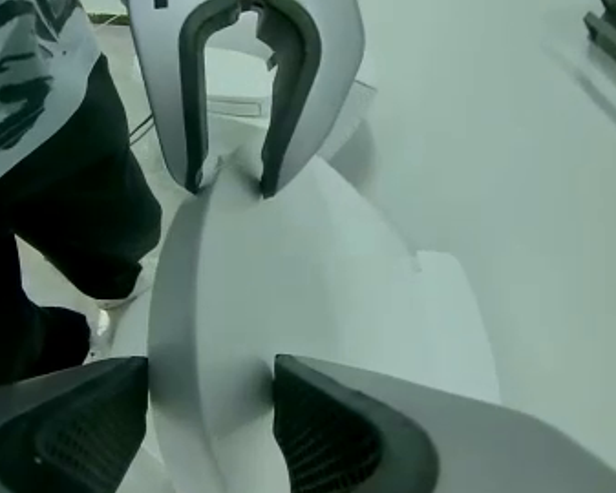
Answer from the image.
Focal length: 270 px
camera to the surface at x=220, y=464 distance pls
Roughly 0.08 m from the viewpoint.
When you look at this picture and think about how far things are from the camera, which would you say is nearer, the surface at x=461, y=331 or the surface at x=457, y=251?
The surface at x=461, y=331 is closest.
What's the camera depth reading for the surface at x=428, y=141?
The depth is 0.80 m.
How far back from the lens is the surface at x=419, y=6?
The depth is 0.75 m.
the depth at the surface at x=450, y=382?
The depth is 0.46 m.
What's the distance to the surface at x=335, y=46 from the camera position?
0.11 m.
